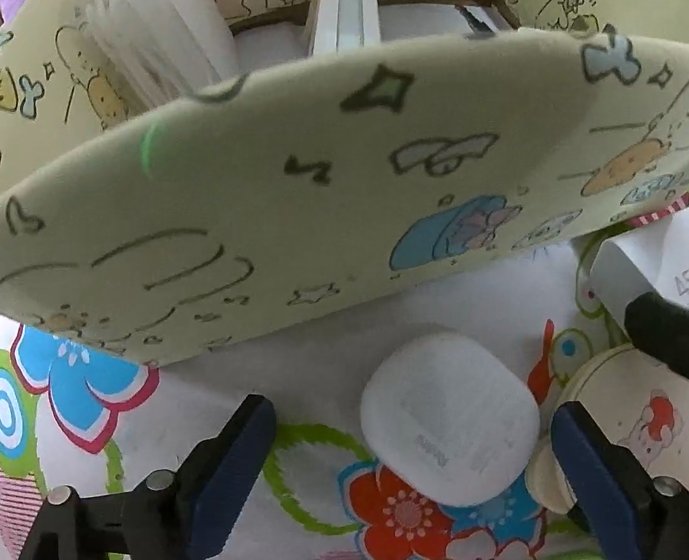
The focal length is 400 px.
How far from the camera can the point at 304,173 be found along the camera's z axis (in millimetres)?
47

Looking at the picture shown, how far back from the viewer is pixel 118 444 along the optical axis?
0.119 metres

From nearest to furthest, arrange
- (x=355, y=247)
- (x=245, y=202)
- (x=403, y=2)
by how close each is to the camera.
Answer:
(x=245, y=202), (x=355, y=247), (x=403, y=2)

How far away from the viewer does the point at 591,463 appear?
0.070 meters

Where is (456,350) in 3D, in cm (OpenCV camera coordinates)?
(3.2, 2.0, 10.7)

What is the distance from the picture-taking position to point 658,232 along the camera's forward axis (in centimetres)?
10.6

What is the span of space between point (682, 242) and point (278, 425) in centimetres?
15.4

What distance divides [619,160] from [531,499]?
109mm

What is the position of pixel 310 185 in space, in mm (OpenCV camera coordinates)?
(-5, -12, 50)

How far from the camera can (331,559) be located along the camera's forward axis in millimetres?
105

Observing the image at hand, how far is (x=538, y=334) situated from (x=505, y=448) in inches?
1.80

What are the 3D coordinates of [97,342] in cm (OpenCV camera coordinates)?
(-5.9, 1.4, 7.9)

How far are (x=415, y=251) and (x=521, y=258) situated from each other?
6.7 cm

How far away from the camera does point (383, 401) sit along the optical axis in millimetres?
104

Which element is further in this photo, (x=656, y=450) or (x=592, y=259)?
(x=592, y=259)

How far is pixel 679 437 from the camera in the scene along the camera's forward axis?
0.322 feet

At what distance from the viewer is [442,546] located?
0.103 metres

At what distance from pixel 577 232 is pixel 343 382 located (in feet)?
0.305

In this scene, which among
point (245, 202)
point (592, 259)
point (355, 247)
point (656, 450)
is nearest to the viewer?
point (245, 202)

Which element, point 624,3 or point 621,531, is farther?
point 624,3

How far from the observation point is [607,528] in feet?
0.186

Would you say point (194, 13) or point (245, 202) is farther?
point (194, 13)

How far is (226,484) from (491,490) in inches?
2.87
